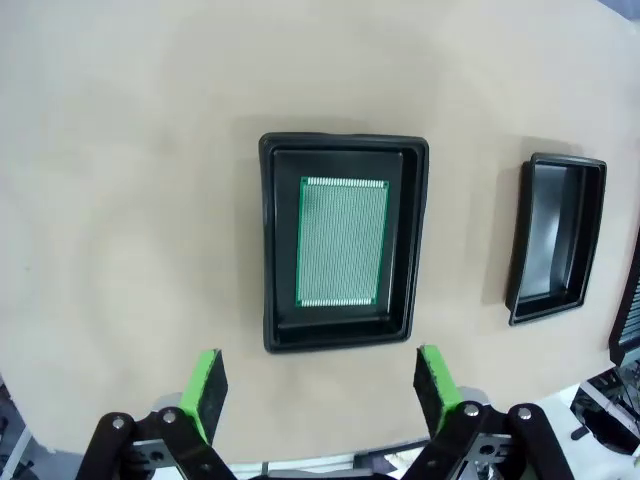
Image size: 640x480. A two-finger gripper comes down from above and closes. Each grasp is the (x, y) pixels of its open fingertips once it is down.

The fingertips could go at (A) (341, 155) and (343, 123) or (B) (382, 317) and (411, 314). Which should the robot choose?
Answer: A

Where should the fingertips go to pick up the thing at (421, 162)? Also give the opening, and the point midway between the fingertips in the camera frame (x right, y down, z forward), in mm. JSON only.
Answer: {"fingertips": [[254, 248], [282, 244]], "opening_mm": 24, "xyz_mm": [-45, 2, 307]}

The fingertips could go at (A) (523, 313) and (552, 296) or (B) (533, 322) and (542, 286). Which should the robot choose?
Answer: B

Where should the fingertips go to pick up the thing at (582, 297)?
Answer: [[528, 326], [541, 284]]

